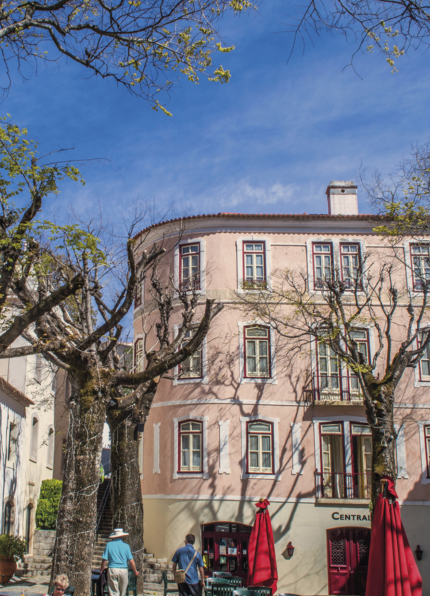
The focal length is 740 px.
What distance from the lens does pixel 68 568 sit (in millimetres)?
13241

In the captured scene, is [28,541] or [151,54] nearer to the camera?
[151,54]

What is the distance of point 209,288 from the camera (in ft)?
86.3

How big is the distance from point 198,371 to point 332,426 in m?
5.00

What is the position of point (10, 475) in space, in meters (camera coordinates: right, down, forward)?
(-6.53, 5.68, 23.67)

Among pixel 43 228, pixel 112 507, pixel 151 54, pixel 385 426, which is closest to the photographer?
pixel 151 54

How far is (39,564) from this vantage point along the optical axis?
2334 centimetres

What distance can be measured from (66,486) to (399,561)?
6450 mm

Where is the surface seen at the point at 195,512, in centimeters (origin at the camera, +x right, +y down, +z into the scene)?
(-64, 712, 2458)

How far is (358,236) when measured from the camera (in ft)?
88.1

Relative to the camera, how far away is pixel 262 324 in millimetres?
25802

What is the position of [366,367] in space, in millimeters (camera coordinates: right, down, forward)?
(4279, 1954, 20719)

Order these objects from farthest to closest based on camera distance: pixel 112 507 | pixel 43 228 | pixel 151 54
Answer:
pixel 112 507 → pixel 43 228 → pixel 151 54

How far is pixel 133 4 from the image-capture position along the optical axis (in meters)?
6.85

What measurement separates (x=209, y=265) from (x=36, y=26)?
1976 cm

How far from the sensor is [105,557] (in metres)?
14.5

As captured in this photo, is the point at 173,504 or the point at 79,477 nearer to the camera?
the point at 79,477

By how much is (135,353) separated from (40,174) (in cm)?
1865

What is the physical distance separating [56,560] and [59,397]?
22115mm

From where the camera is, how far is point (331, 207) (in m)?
28.2

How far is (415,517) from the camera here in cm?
2467

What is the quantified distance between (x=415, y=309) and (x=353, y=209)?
15.4 feet
